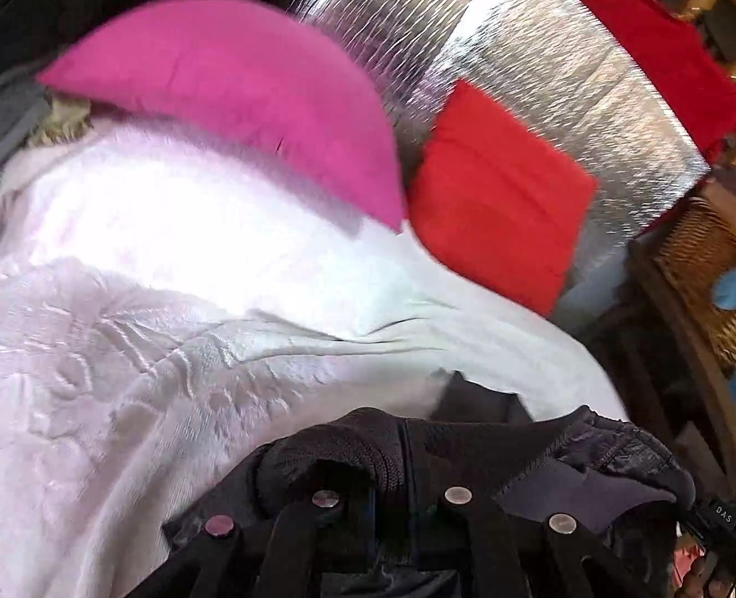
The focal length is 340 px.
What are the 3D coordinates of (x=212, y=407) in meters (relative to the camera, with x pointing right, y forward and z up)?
(-0.103, 0.198, -0.068)

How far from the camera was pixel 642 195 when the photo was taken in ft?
2.043

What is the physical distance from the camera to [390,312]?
34.9 centimetres

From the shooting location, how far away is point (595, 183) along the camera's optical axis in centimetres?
64.4

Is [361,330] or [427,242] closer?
[361,330]

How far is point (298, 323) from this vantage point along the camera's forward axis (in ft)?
0.976

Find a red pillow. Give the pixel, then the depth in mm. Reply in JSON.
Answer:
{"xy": [497, 196], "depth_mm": 565}

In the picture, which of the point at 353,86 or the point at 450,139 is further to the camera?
the point at 450,139

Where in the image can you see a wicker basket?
(718,273)

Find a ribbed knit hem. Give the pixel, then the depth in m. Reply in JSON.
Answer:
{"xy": [364, 450], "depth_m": 0.097}

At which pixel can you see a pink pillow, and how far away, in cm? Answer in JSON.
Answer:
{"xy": [242, 91], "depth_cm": 21.6}

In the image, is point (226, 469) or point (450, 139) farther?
point (450, 139)

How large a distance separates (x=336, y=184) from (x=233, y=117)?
10.6 cm

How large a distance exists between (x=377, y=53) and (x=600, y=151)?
1.736ft

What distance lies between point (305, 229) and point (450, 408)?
0.208 meters

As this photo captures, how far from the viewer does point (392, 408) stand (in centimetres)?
27.8

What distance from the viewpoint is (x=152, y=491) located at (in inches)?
5.46

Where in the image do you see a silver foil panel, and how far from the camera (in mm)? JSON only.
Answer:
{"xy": [552, 74], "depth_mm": 515}

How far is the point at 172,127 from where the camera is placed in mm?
252

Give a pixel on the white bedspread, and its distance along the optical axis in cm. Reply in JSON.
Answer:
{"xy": [164, 351], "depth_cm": 21.0}

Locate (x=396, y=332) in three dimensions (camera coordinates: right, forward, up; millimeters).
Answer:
(29, 346, -34)

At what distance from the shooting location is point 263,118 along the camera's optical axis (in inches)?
9.13

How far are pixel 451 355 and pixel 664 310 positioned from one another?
0.672 m
